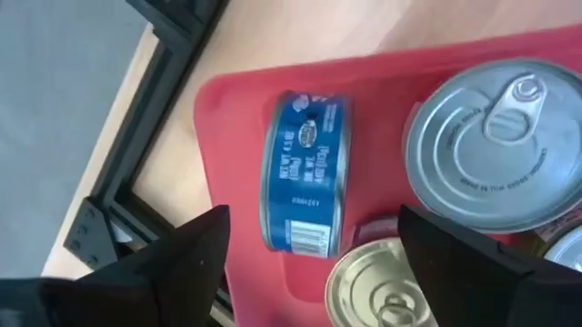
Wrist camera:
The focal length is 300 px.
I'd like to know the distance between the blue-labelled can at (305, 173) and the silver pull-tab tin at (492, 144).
0.100 m
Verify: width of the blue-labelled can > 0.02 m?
Yes
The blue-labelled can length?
0.076 m
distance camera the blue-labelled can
0.126 m
